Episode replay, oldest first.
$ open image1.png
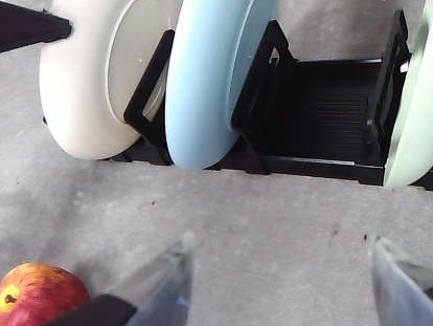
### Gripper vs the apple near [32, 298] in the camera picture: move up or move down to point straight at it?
down

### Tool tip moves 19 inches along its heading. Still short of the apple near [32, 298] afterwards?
no

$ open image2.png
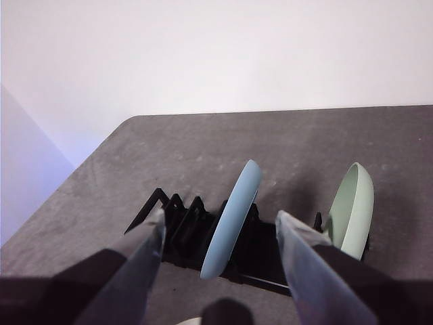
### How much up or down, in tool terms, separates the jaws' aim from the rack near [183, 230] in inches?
9.6 inches down

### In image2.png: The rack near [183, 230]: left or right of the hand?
left

